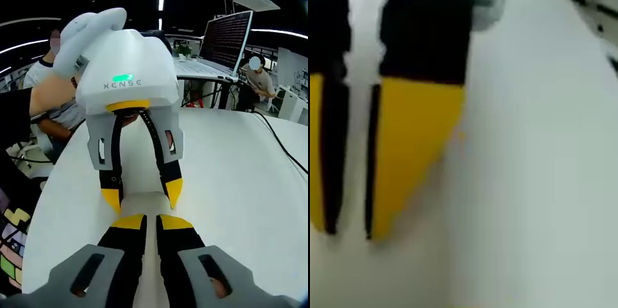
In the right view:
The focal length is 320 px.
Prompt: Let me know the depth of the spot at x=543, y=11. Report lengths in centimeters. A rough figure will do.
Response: 31 cm.

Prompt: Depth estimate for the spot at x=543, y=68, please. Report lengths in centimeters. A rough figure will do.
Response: 24 cm.

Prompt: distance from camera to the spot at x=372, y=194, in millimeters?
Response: 81 mm.

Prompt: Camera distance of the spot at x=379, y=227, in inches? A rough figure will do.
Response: 3 in.

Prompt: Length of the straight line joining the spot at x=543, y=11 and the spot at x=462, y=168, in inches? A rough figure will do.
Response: 9 in.

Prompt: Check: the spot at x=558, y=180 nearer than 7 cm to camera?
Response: No.

